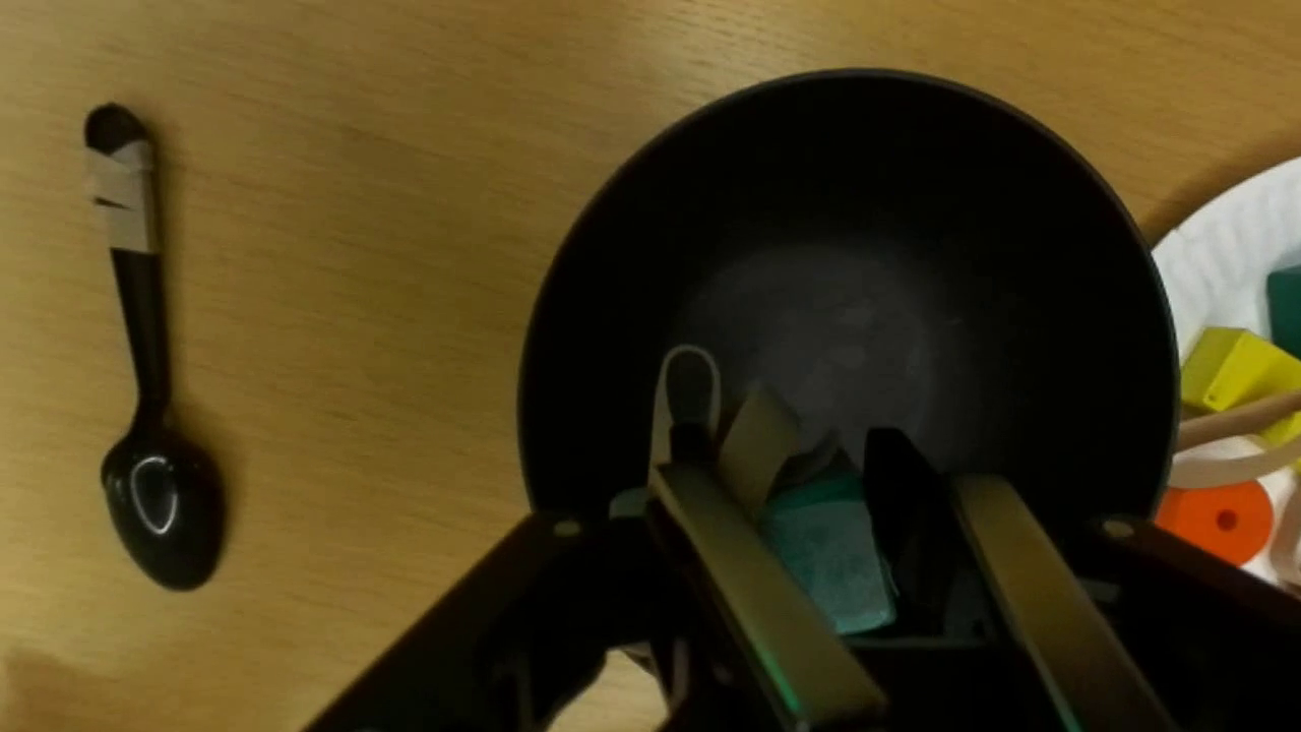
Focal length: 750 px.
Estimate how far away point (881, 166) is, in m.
0.218
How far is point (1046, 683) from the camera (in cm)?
7.8
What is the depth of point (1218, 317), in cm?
25.7
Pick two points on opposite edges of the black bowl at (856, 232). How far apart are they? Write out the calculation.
Actual size ≈ 15.7 cm
Edges: (542, 289), (1166, 302)
Size in the image = √((1166 - 542)² + (302 - 289)²) = 624 px
